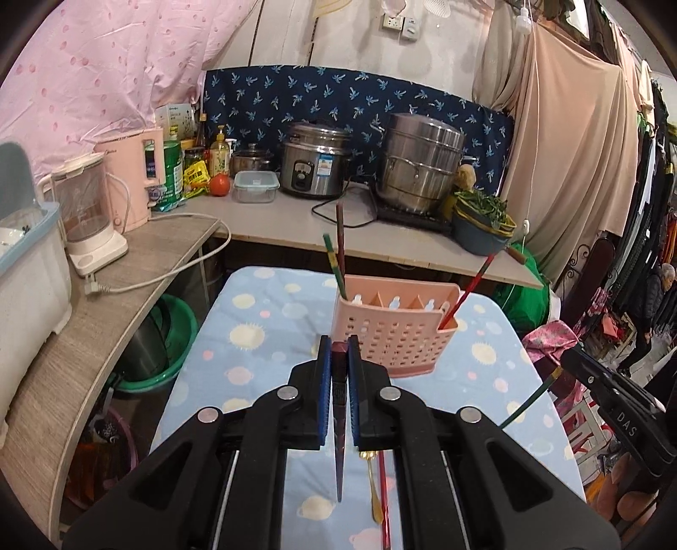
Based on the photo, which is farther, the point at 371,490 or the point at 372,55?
the point at 372,55

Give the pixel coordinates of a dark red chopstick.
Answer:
(339, 427)

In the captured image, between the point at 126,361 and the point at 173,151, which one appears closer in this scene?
the point at 126,361

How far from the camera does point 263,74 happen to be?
835mm

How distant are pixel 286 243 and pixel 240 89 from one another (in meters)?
0.831

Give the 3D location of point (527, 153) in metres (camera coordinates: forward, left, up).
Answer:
(0.845, -0.843, 0.539)

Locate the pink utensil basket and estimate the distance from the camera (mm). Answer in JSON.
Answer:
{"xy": [395, 336], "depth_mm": 336}

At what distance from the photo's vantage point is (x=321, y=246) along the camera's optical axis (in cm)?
64.2

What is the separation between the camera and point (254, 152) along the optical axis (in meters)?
0.953

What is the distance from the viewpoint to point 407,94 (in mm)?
887

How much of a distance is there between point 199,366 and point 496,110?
4.762 feet

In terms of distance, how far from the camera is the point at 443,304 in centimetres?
39.2

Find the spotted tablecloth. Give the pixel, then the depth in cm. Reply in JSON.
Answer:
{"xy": [262, 338], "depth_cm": 41.8}

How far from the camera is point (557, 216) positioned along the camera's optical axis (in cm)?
96.6

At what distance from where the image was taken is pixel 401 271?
723mm

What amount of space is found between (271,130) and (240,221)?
0.600 metres

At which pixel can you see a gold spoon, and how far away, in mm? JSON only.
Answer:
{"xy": [372, 486], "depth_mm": 240}

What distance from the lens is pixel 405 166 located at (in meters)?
0.740

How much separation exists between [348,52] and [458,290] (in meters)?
1.155

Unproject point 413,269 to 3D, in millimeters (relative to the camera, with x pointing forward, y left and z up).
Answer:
(715, -209, 14)
